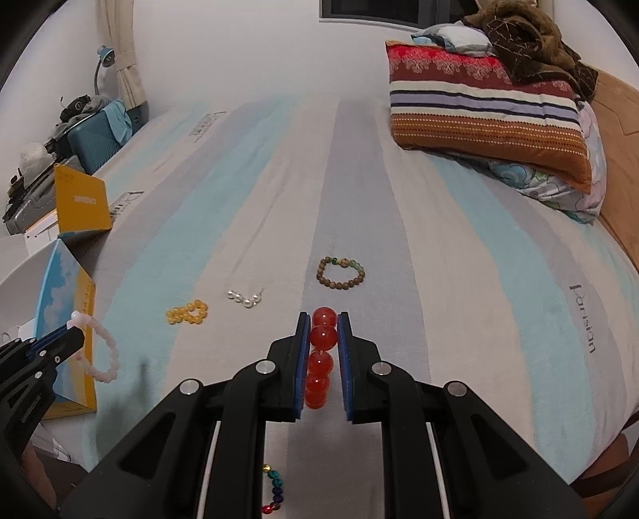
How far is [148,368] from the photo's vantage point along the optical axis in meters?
0.217

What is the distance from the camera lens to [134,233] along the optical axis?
38.4 cm

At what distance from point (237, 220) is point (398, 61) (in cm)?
69.0

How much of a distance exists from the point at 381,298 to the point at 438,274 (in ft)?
0.324

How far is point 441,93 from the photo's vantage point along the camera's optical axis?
53.2 centimetres

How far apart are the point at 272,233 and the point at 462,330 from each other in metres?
0.308

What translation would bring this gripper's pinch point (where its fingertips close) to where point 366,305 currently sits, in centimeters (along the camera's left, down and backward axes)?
(-4.8, 1.8, -16.2)

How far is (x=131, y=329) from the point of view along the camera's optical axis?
0.810 ft

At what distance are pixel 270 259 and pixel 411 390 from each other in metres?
0.299

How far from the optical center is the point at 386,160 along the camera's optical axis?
1.956 ft

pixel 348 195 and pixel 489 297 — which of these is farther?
pixel 348 195

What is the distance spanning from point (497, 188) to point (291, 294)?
0.628m

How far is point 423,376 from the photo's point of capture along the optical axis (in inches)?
9.03

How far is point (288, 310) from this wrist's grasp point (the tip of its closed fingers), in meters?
0.164

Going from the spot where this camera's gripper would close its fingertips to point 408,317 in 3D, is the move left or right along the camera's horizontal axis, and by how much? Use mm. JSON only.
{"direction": "right", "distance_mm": 98}

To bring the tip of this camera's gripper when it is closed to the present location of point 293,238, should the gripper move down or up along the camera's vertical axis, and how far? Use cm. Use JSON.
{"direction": "up", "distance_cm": 7.0}

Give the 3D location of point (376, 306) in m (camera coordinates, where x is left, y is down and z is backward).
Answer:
(-0.061, 0.056, -0.292)

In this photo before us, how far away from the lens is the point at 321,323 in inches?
4.74

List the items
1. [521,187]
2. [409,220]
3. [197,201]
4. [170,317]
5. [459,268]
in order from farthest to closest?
[521,187] → [197,201] → [409,220] → [459,268] → [170,317]

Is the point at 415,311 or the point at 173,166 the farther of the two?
the point at 173,166

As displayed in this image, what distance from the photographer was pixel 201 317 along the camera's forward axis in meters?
0.268

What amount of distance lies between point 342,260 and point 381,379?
267mm

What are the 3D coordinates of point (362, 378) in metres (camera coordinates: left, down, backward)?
(-0.012, 0.038, -0.072)

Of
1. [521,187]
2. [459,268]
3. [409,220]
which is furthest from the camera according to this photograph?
[521,187]

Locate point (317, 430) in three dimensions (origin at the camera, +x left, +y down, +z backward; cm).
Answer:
(0.8, 16.3, -19.5)

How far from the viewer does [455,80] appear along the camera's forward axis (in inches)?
19.78

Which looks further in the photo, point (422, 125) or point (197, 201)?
point (422, 125)
